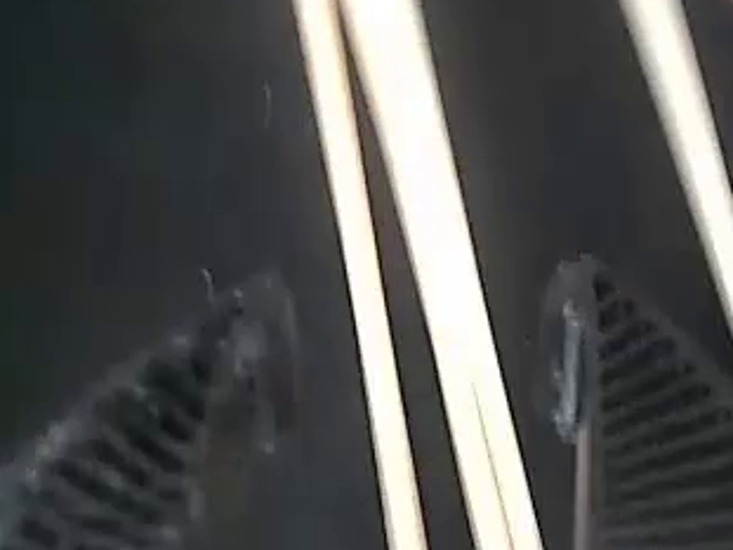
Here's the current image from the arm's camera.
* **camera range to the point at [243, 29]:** 185 millimeters
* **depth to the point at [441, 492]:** 207 millimeters
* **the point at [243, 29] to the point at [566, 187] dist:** 66 millimeters
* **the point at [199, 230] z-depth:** 191 millimeters
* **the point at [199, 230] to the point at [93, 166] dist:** 22 millimeters
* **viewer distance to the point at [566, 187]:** 198 millimeters
